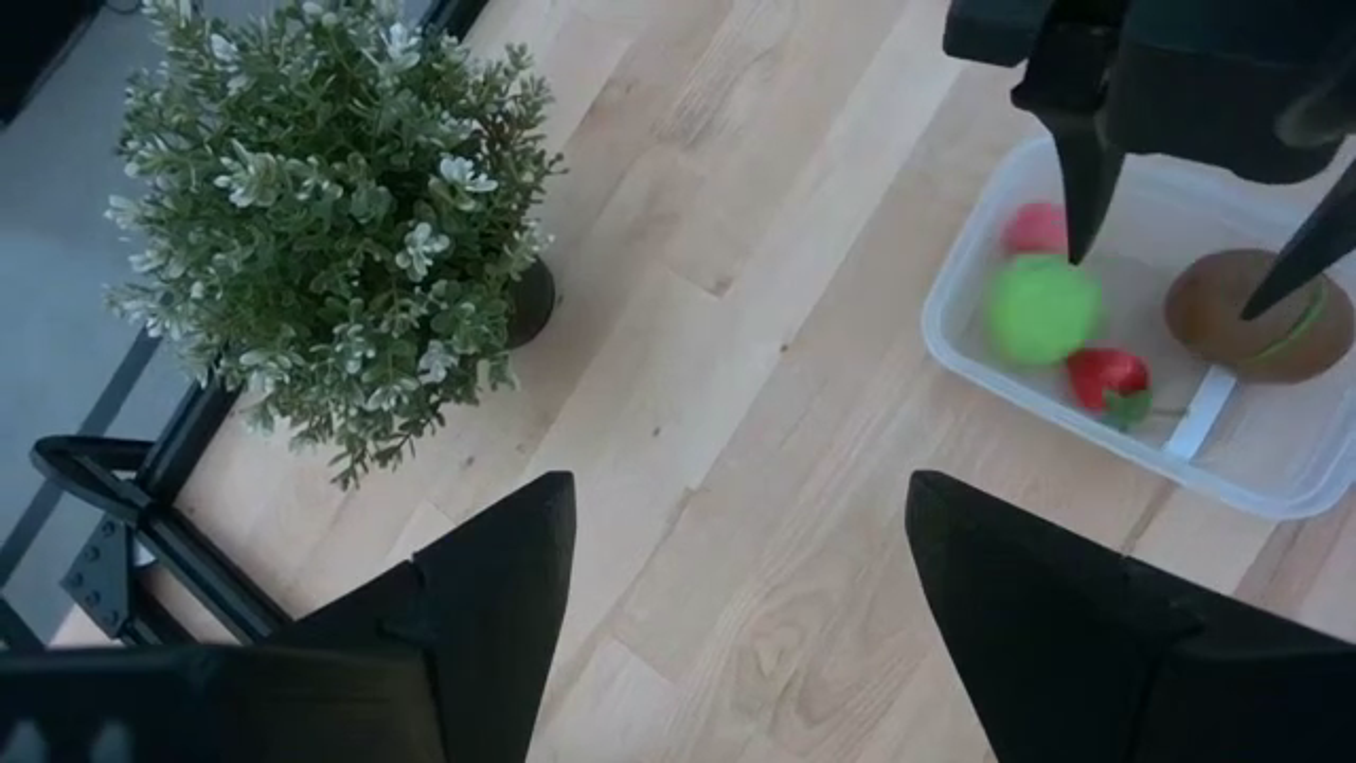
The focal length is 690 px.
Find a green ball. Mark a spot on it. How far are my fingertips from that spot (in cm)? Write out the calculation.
Where the fingertips would meet: pixel (746, 509), depth ≈ 11.0 cm
Green ball: pixel (1043, 314), depth ≈ 30.9 cm
Forward = object depth − fingertip depth = 30.9 − 11.0 = 19.9 cm
Right of the fingertips ≈ 15.3 cm
Down from the fingertips ≈ -5.3 cm
Straight-line distance = √(forward² + right² + down²) = √(19.9² + 15.3² + (-5.3)²) = 25.7 cm
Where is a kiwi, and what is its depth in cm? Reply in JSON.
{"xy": [1278, 348], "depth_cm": 28.1}
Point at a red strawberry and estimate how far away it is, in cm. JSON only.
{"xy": [1109, 374], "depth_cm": 30.9}
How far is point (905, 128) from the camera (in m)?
0.378
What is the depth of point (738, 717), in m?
0.355
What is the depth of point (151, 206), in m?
0.231
